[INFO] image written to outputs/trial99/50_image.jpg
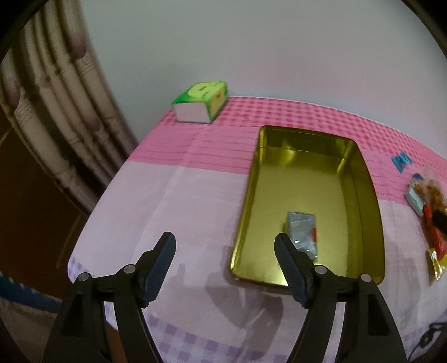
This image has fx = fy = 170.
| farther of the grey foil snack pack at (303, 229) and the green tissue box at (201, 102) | The green tissue box. |
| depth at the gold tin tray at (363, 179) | 19.8 cm. |
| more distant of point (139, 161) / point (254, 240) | Point (139, 161). |
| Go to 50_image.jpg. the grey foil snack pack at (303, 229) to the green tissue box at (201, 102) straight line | 32.0 cm. |
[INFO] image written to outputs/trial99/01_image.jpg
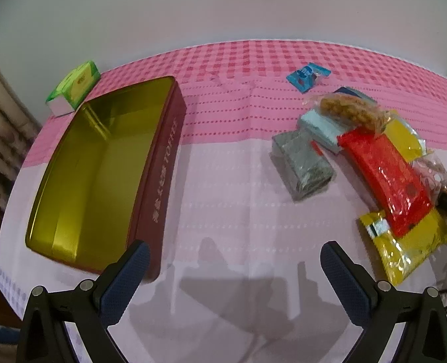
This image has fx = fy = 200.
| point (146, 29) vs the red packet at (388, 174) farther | Point (146, 29). |
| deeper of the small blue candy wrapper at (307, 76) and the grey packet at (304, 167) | The small blue candy wrapper. |
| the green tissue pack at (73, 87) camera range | 33.5 cm. |
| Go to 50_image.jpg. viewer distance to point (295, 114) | 37.2 cm. |
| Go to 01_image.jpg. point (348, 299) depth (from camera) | 6.6 cm. |
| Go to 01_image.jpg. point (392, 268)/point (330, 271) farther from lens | Point (392, 268). |
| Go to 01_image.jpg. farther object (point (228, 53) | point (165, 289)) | Point (228, 53). |
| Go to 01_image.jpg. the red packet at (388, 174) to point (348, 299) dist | 13.1 cm. |
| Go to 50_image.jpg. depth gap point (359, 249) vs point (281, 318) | 2.6 cm. |
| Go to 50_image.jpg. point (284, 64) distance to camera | 34.1 cm. |
